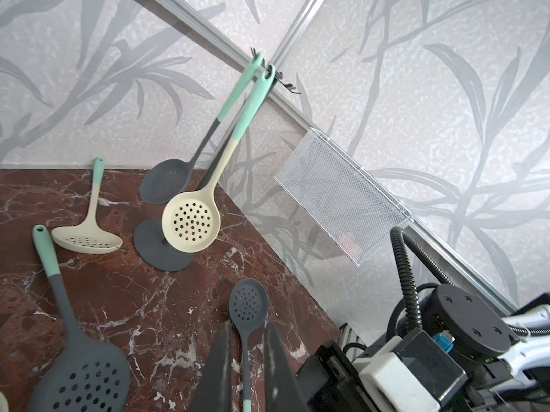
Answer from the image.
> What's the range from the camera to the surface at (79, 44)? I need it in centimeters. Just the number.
37.6
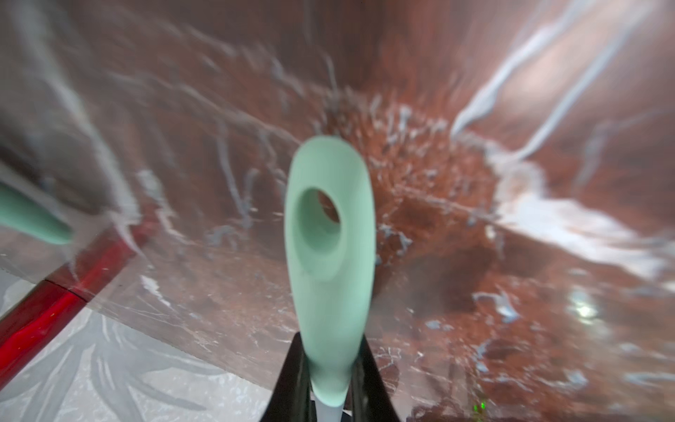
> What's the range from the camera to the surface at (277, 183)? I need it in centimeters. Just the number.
6.2
